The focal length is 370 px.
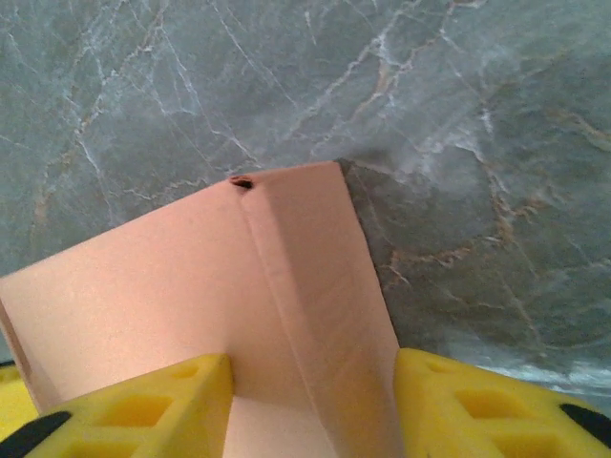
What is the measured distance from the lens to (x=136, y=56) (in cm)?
13.6

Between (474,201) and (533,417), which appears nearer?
(533,417)

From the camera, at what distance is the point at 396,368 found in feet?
0.297

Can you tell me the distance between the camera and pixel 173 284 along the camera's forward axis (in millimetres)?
95

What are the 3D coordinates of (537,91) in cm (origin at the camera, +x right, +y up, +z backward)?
(5.0, 3.0, -8.1)

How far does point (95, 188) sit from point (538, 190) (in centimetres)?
17.2

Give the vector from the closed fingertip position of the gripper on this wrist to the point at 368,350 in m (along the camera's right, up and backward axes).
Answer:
(0.015, 0.004, -0.001)

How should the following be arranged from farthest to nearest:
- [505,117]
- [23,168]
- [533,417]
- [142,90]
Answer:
[23,168]
[142,90]
[505,117]
[533,417]

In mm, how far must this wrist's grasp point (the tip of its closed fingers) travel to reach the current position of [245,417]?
21

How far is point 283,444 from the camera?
0.293 ft

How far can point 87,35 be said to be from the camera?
0.479ft

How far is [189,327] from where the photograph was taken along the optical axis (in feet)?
0.314

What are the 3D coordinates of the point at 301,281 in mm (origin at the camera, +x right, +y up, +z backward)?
(-2, -12, -79)

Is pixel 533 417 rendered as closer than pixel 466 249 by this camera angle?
Yes

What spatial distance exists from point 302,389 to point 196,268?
0.037 metres

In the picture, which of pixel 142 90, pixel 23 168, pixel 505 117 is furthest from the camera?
pixel 23 168

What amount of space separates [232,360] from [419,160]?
69 millimetres

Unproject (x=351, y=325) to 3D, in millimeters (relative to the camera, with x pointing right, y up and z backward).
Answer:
(10, -24, -91)

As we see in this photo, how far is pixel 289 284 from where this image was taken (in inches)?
3.06

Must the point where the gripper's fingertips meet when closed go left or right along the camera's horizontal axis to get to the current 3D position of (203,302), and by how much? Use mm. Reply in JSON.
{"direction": "left", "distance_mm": 26}

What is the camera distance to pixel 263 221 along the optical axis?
7.6cm

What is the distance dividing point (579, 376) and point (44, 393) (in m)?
0.191

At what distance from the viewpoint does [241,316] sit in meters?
0.085

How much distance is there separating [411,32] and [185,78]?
0.253ft

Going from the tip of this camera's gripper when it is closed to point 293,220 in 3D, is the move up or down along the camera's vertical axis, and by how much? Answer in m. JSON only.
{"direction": "up", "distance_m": 0.036}

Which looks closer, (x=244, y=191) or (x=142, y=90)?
(x=244, y=191)
